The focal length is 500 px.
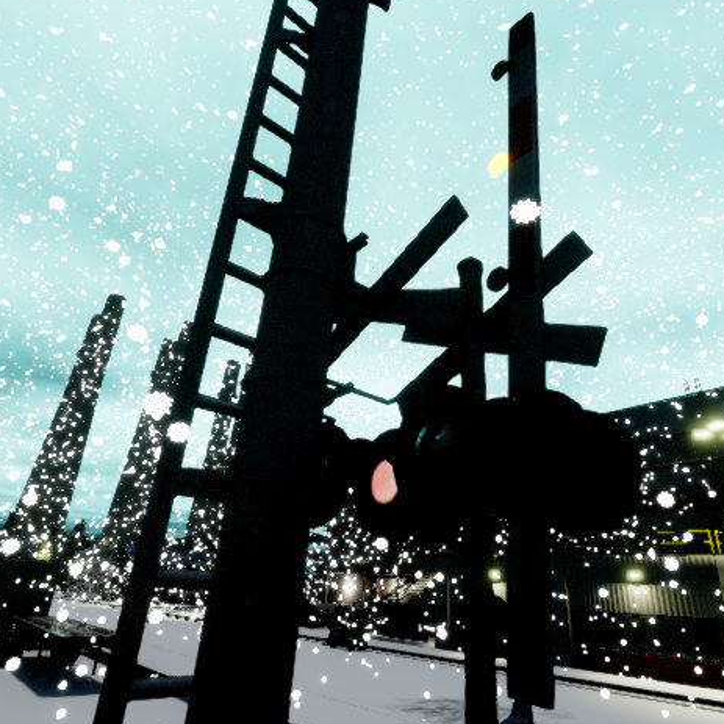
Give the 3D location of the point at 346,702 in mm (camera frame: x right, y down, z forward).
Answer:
(-381, 9329, 13957)

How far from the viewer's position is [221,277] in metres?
3.27

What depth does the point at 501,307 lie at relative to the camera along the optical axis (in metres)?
3.72

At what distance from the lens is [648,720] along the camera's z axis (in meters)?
14.5

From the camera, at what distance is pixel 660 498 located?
536cm

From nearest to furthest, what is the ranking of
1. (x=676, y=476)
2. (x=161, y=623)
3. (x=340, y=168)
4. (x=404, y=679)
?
(x=340, y=168), (x=404, y=679), (x=676, y=476), (x=161, y=623)

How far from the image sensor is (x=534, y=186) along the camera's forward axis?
3.66 metres

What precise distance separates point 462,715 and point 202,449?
1253cm

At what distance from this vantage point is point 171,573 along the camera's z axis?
266 centimetres

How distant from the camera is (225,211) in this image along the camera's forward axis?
11.7ft

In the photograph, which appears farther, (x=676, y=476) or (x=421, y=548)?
(x=421, y=548)

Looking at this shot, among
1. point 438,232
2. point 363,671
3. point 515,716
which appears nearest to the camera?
point 515,716

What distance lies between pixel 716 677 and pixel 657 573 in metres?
4.14

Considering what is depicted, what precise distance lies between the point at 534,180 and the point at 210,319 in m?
2.55

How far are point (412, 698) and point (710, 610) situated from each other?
1327 cm

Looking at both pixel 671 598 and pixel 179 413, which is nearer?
pixel 179 413

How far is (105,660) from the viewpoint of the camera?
23465 millimetres

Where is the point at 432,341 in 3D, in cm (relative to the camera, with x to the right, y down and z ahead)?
(62, -18, 428)

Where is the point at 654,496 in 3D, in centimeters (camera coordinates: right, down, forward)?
(1832, 834, 3018)

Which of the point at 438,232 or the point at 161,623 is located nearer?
the point at 438,232

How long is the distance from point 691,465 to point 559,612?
12640mm

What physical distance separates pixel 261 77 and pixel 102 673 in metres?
12.6

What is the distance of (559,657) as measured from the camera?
77.4 ft
